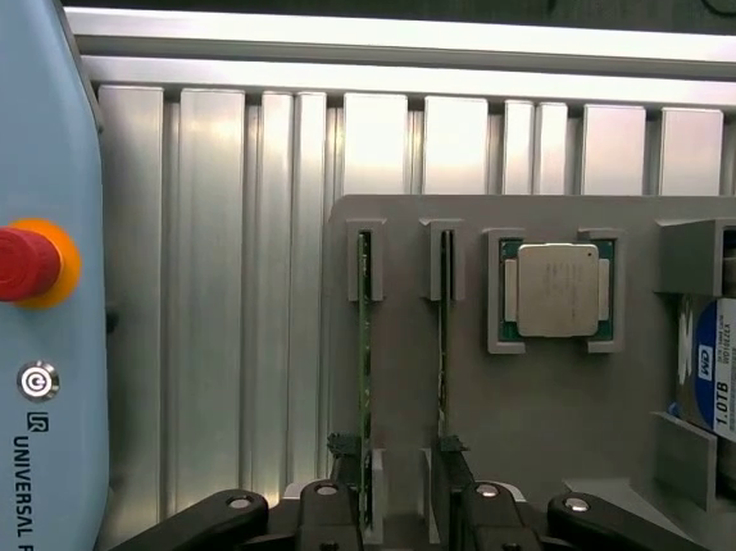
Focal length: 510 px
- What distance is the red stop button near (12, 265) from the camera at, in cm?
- 19.2 centimeters
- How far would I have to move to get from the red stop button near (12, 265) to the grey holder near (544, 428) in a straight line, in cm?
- 24.2 centimeters
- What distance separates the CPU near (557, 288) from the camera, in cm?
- 23.0 centimeters
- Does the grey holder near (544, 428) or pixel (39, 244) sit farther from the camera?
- the grey holder near (544, 428)
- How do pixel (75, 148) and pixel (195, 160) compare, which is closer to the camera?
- pixel (75, 148)
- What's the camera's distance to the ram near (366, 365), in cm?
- 22.7 centimeters
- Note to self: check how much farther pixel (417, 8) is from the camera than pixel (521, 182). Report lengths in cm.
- 85.2 centimeters
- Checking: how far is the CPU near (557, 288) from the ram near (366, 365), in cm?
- 9.4 centimeters
